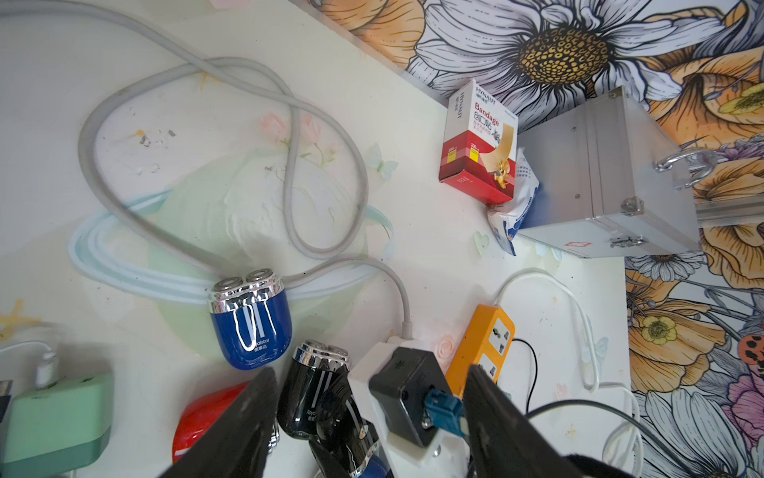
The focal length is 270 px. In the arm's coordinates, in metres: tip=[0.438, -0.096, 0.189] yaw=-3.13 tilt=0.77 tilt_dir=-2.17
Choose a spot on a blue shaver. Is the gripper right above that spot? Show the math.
Blue shaver: pixel (248, 302)
Where the gripper would land: (287, 319)
Offset right in the picture ≈ -0.031 m
Offset up in the picture ≈ 0.014 m
Picture right, in the arm's axes = (cos(yaw), sin(yaw)) = (cos(-3.13), sin(-3.13)) = (-1.000, -0.012)
Picture up, in the arm's axes = (-sin(yaw), cos(yaw)) = (0.012, -1.000)
Move = offset right × picture right + offset up × picture up = -0.031 × (-1.000, -0.012) + 0.014 × (0.012, -1.000) = (0.031, -0.014) m
New position = tip + move = (0.438, -0.096) + (0.031, -0.014) = (0.469, -0.110) m
Distance to move = √(0.031² + (-0.014)²) = 0.034 m
Lined up (within 0.02 m)? 0.034 ≥ 0.02, so no
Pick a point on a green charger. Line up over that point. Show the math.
Green charger: pixel (59, 427)
Where the gripper would land: (287, 319)
Offset right in the picture ≈ -0.130 m
Offset up in the picture ≈ -0.050 m
Picture right, in the arm's axes = (cos(yaw), sin(yaw)) = (cos(-3.13), sin(-3.13)) = (-1.000, -0.012)
Picture up, in the arm's axes = (-sin(yaw), cos(yaw)) = (0.012, -1.000)
Move = offset right × picture right + offset up × picture up = -0.130 × (-1.000, -0.012) + (-0.050) × (0.012, -1.000) = (0.129, 0.052) m
New position = tip + move = (0.438, -0.096) + (0.129, 0.052) = (0.567, -0.044) m
Distance to move = √(0.129² + 0.052²) = 0.139 m
Lined up to begin with (within 0.02 m)? 0.139 ≥ 0.02, so no
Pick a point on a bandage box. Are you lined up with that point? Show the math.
Bandage box: pixel (478, 156)
Where the gripper would land: (287, 319)
Offset right in the picture ≈ 0.242 m
Offset up in the picture ≈ 0.178 m
Picture right, in the arm's axes = (cos(yaw), sin(yaw)) = (cos(-3.13), sin(-3.13)) = (-1.000, -0.012)
Picture up, in the arm's axes = (-sin(yaw), cos(yaw)) = (0.012, -1.000)
Move = offset right × picture right + offset up × picture up = 0.242 × (-1.000, -0.012) + 0.178 × (0.012, -1.000) = (-0.240, -0.181) m
New position = tip + move = (0.438, -0.096) + (-0.240, -0.181) = (0.198, -0.277) m
Distance to move = √((-0.240)² + (-0.181)²) = 0.301 m
Lined up (within 0.02 m)? 0.301 ≥ 0.02, so no
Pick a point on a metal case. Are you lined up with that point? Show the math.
Metal case: pixel (609, 208)
Where the gripper would land: (287, 319)
Offset right in the picture ≈ 0.356 m
Offset up in the picture ≈ 0.106 m
Picture right, in the arm's axes = (cos(yaw), sin(yaw)) = (cos(-3.13), sin(-3.13)) = (-1.000, -0.012)
Picture up, in the arm's axes = (-sin(yaw), cos(yaw)) = (0.012, -1.000)
Move = offset right × picture right + offset up × picture up = 0.356 × (-1.000, -0.012) + 0.106 × (0.012, -1.000) = (-0.355, -0.110) m
New position = tip + move = (0.438, -0.096) + (-0.355, -0.110) = (0.083, -0.206) m
Distance to move = √((-0.355)² + (-0.110)²) = 0.372 m
Lined up (within 0.02 m)? 0.372 ≥ 0.02, so no
